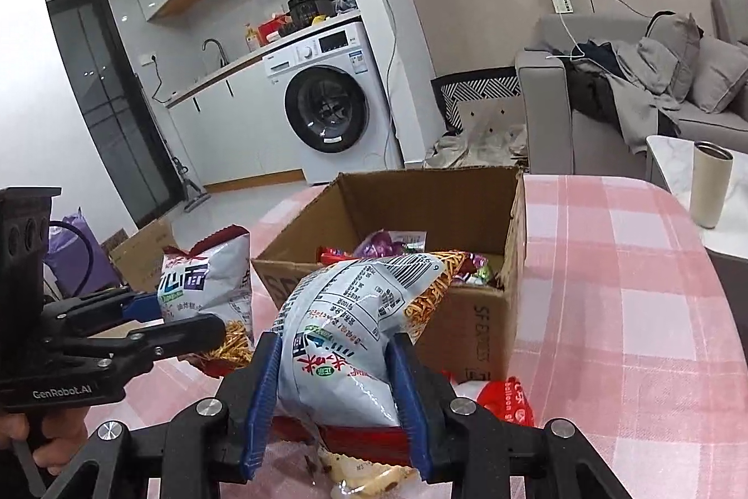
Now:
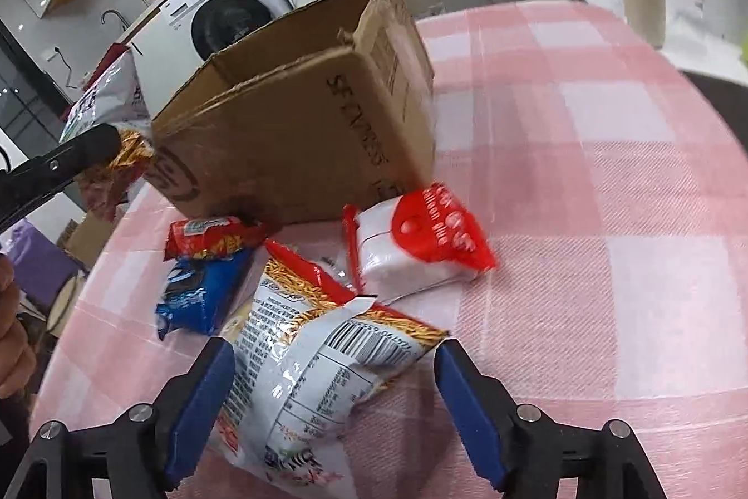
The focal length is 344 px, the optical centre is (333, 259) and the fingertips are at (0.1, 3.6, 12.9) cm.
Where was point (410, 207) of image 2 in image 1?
[493, 393]
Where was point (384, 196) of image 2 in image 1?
[473, 377]
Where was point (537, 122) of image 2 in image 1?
[596, 326]
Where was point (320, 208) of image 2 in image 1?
[426, 363]
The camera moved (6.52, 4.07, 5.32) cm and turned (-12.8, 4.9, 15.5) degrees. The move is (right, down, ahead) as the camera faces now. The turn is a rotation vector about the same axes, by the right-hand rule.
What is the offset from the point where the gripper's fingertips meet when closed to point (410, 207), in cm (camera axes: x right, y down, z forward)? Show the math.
In image 1: (493, 393)
Lens distortion: too large to triangulate
Estimated depth ~ 16.8 cm
Right of the camera = (x - centre x) * depth / focal length = (410 - 333) * 16.8 / 344 = 3.8 cm
Down from the camera = (y - centre y) * depth / focal length = (207 - 259) * 16.8 / 344 = -2.5 cm
Offset = (right, down, depth) - fingertips = (3.8, -2.5, 16.8) - (0.1, 3.6, 12.9) = (3.7, -6.1, 3.9) cm
Would the fingertips close on that exact spot? no
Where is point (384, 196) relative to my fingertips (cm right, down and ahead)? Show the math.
In image 1: (473, 377)
Lens distortion: too large to triangulate
Estimated depth ~ 18.9 cm
Right of the camera = (x - centre x) * depth / focal length = (384 - 333) * 18.9 / 344 = 2.8 cm
Down from the camera = (y - centre y) * depth / focal length = (196 - 259) * 18.9 / 344 = -3.5 cm
Offset = (right, down, depth) - fingertips = (2.8, -3.5, 18.9) - (0.1, 3.6, 12.9) = (2.7, -7.1, 6.0) cm
Would the fingertips close on that exact spot? no
